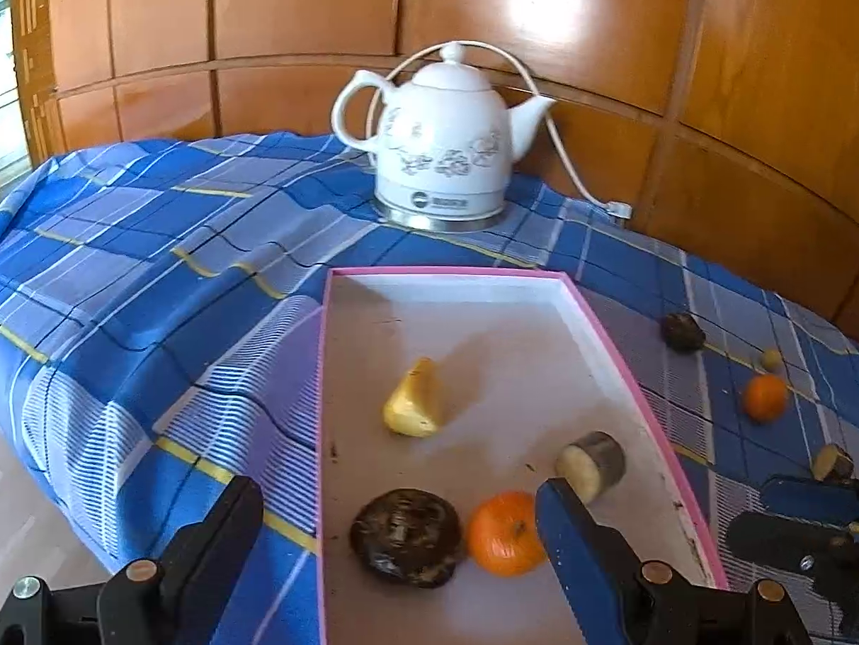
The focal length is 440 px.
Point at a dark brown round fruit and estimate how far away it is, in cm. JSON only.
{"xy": [406, 533], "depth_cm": 17.0}
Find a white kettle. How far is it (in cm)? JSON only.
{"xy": [445, 146], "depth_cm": 37.4}
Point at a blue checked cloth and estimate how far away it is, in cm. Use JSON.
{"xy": [131, 315], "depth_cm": 29.9}
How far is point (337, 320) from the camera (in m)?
0.304
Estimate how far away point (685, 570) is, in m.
0.174
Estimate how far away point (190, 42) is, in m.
0.590
